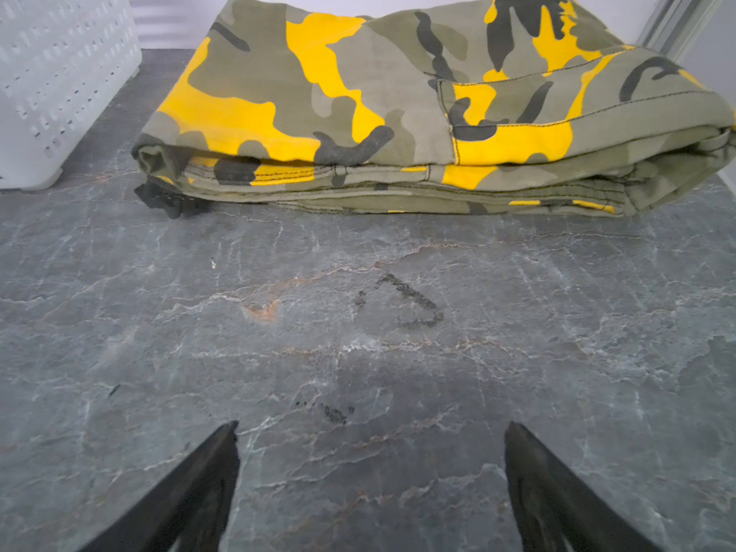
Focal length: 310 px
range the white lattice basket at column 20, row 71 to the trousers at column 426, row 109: 0.26 meters
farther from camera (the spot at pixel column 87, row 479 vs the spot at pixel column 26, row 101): The spot at pixel column 26, row 101
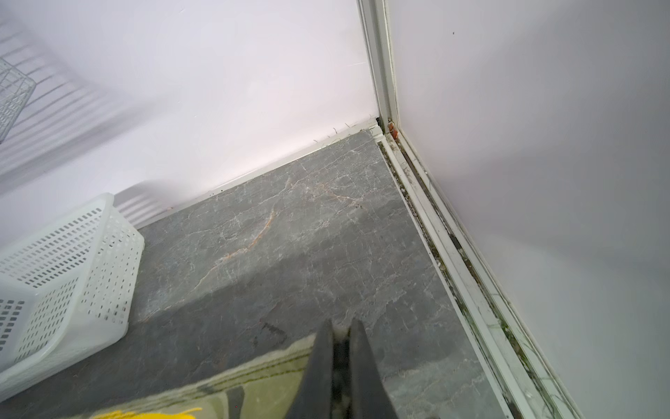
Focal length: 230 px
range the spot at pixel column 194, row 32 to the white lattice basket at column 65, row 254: 0.50 meters
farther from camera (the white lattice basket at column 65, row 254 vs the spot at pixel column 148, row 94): The white lattice basket at column 65, row 254
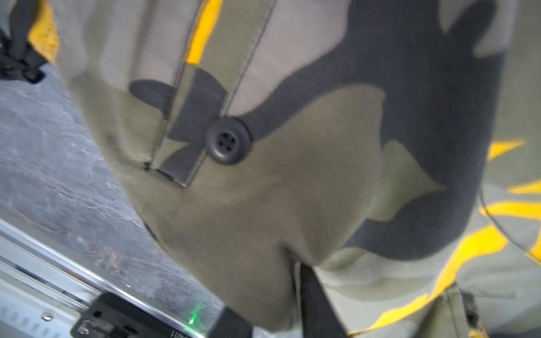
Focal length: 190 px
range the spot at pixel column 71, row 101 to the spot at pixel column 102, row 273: 0.15 meters
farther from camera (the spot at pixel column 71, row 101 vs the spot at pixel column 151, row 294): The spot at pixel column 151, row 294
